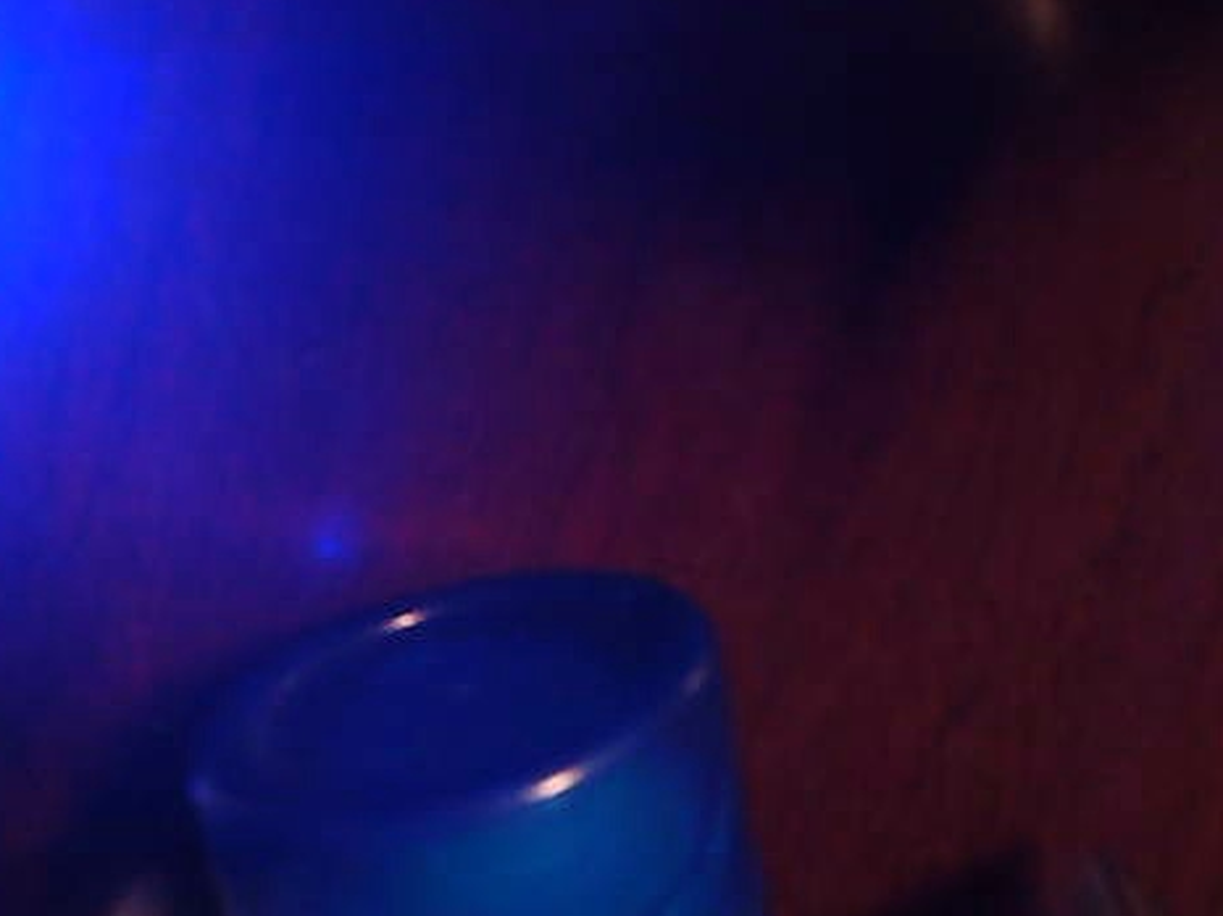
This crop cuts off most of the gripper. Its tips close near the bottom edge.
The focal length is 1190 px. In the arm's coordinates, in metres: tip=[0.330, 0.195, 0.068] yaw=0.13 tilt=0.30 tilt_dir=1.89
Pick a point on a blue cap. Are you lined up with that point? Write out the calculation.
Blue cap: pixel (466, 798)
Spot straight below the gripper: (623, 872)
Gap right in the image ≈ -0.008 m
Gap up in the image ≈ 0.017 m
Image right, in the arm's axes = (cos(yaw), sin(yaw)) = (cos(0.13), sin(0.13)) = (0.992, 0.130)
Image up, in the arm's axes = (-sin(yaw), cos(yaw)) = (-0.130, 0.992)
Move = gap right × image right + gap up × image up = -0.008 × (0.992, 0.130) + 0.017 × (-0.130, 0.992) = (-0.010, 0.016) m
Goal = tip + move = (0.330, 0.195) + (-0.010, 0.016) = (0.320, 0.211) m
Distance to move = √((-0.010)² + 0.016²) = 0.019 m
Lined up (within 0.02 m)? 0.019 < 0.02, so yes
